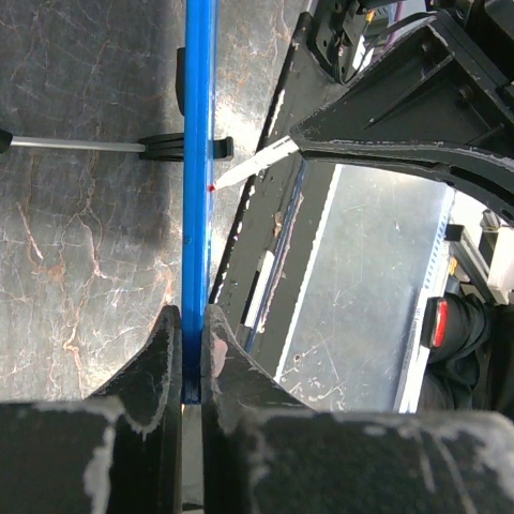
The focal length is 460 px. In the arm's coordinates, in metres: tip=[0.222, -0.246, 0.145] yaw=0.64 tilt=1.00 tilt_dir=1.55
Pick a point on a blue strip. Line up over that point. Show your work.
Blue strip: pixel (198, 161)
Going straight down, the gripper lands at: (16, 265)
Error right in the picture ≈ -0.022 m, ignoring height (the point only appears right of the landing spot because of the viewpoint)
Error up in the picture ≈ 0.048 m
Picture right, in the arm's axes = (cos(yaw), sin(yaw)) = (cos(0.64), sin(0.64)) = (0.802, 0.597)
Picture up, in the arm's axes = (-sin(yaw), cos(yaw)) = (-0.597, 0.802)
Move = error right · picture right + error up · picture up = -0.022 · (0.802, 0.597) + 0.048 · (-0.597, 0.802) = (-0.046, 0.025) m
Goal = tip + move = (0.222, -0.246) + (-0.046, 0.025) = (0.176, -0.221) m
Length of the move = √((-0.046)² + 0.025²) = 0.052 m
Lined up before the move (within 0.02 m)? 0.052 ≥ 0.02, so no
